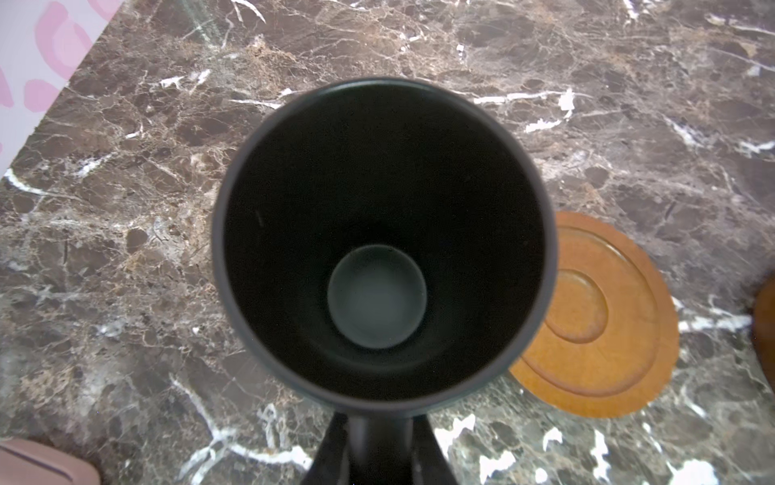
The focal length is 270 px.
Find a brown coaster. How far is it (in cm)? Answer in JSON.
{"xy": [595, 364], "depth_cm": 14.9}
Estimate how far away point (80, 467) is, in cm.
14.4
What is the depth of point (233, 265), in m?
0.068
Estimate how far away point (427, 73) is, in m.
0.229
